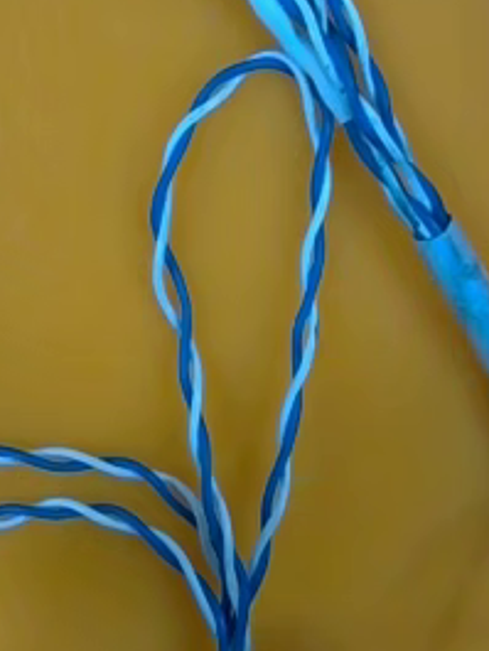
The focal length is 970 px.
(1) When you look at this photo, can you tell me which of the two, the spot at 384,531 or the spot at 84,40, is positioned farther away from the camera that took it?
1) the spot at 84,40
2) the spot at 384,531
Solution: 2
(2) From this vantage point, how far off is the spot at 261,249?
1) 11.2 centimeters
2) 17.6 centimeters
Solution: 1
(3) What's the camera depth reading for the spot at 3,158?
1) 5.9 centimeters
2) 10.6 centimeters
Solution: 2
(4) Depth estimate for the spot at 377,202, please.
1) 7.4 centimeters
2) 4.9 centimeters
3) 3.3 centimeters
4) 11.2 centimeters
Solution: 4
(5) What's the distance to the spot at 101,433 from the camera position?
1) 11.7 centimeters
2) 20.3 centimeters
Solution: 1
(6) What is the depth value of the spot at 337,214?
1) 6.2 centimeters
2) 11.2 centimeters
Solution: 2
